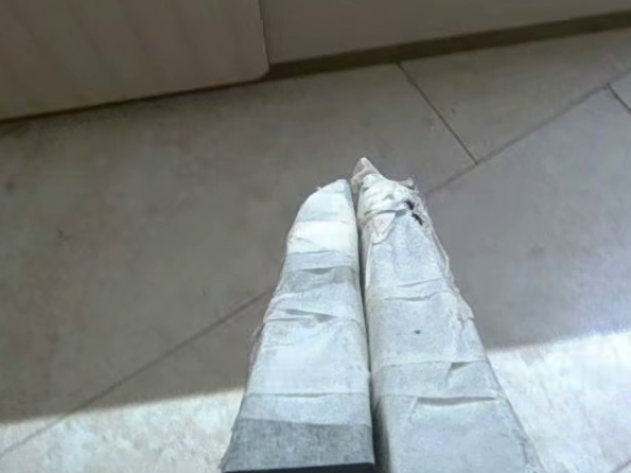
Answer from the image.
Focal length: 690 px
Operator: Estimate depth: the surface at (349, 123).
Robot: It's roughly 80.0 cm from the lens.
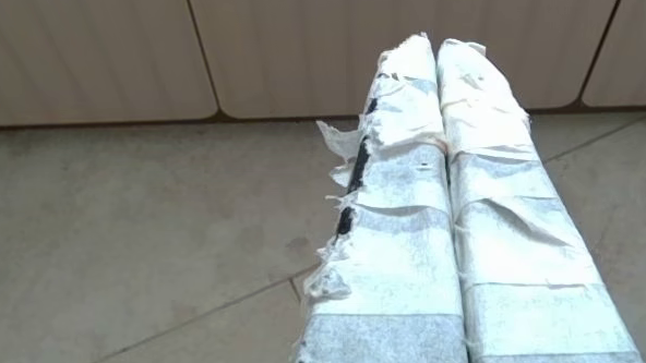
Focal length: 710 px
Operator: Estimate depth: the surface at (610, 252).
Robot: It's roughly 79.8 cm from the lens.
